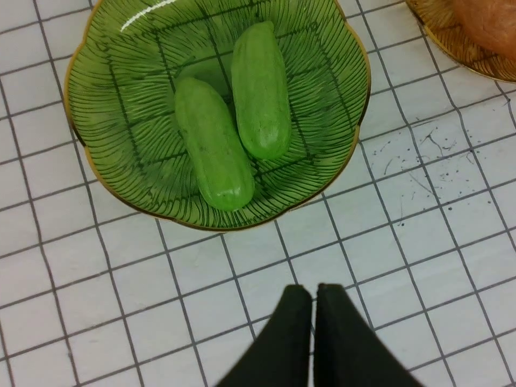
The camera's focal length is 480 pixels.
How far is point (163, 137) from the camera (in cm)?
43.0
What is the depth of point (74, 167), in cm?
42.2
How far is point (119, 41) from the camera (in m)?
0.430
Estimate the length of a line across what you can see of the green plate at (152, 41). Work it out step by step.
Physical size ≈ 23.9 cm
Edges: (68, 115), (363, 115)
Size in the image = 363 − 68 = 295 px
